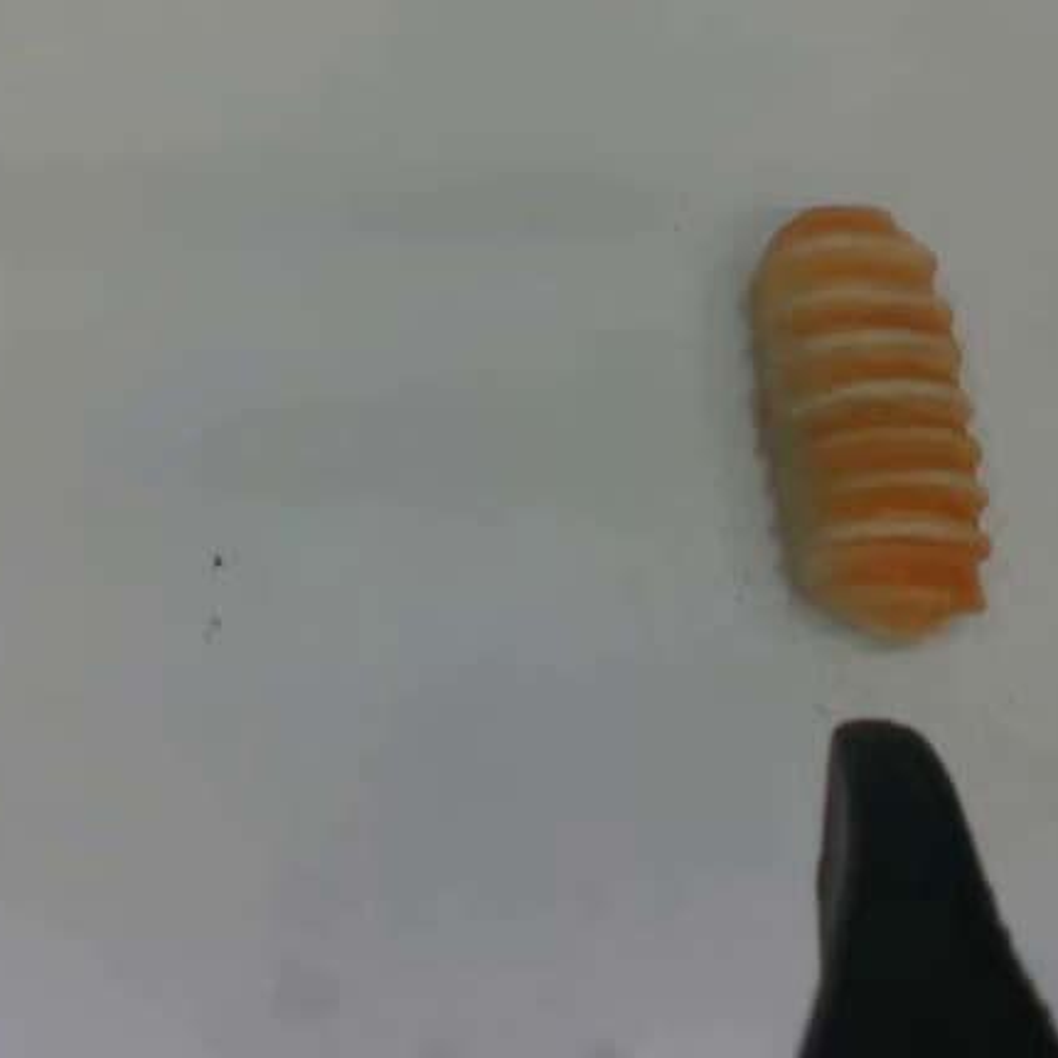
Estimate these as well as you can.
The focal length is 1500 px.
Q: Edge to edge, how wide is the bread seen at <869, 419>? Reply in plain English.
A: The bread seen at <869, 419> has a width of 7.0 cm.
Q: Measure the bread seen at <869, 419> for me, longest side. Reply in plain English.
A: End to end, the bread seen at <869, 419> spans about 14.7 cm.
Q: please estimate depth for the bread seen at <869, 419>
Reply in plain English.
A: Along the camera's viewing axis, the bread seen at <869, 419> is 46.4 cm out.
